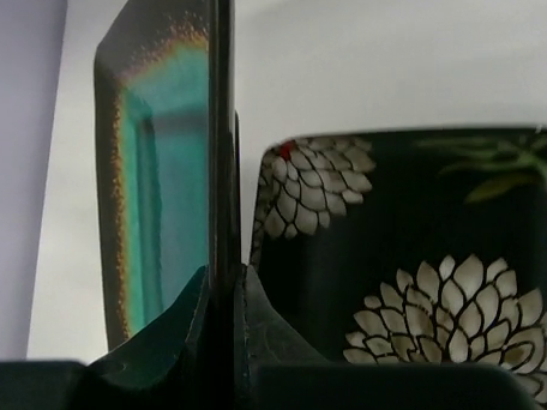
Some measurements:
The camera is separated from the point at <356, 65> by 34.1 centimetres.
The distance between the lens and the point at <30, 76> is 66.9 centimetres.
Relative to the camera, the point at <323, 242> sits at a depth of 30.8 centimetres.
